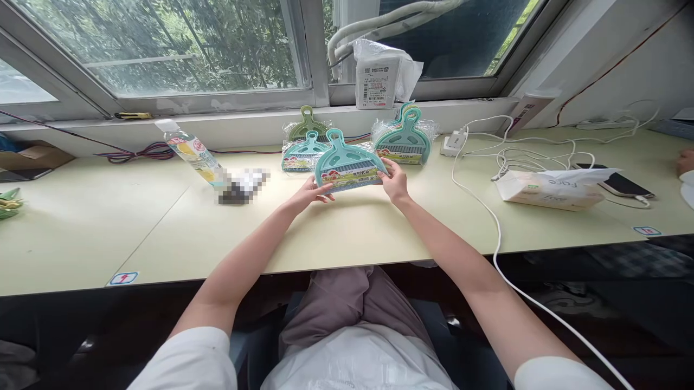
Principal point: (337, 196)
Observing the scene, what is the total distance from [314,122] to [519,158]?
2.268ft

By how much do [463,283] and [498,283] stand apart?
1.70 inches

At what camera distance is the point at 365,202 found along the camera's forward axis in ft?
1.38

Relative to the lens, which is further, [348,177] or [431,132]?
[431,132]

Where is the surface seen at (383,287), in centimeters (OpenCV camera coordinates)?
(12.1, 31.7, 45.0)

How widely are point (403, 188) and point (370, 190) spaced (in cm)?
10.2

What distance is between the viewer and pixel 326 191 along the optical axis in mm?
398

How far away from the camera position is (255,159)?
593 mm

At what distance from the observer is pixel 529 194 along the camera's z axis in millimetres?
385

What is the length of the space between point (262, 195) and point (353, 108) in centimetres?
49.3

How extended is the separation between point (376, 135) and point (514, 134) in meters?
0.58

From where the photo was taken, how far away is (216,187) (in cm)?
47.3

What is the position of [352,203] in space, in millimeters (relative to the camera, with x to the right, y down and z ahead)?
(37, 24, 419)

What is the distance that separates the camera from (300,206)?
0.35 metres

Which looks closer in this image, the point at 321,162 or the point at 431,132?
the point at 321,162

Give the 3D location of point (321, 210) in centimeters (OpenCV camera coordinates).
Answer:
(-3.7, 4.4, 40.6)

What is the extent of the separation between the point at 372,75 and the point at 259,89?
1.203 feet

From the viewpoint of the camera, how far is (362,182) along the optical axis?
0.41 m

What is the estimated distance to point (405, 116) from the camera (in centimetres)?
43.7

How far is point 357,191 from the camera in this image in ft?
1.47
